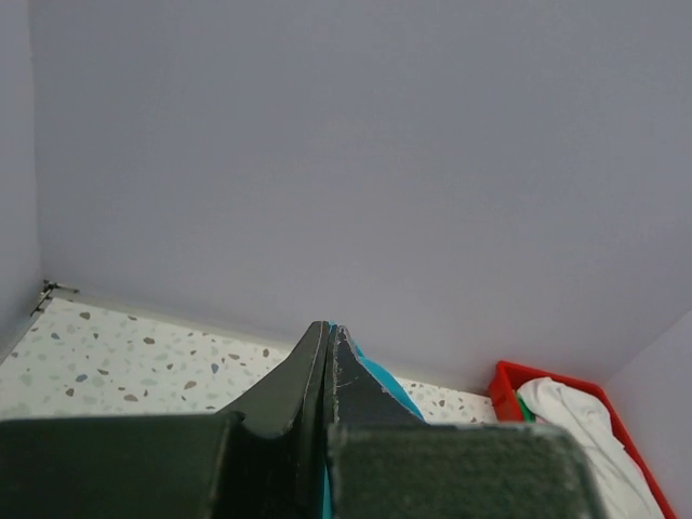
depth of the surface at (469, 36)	535 millimetres
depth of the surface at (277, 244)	719 millimetres
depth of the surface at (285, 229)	701 millimetres
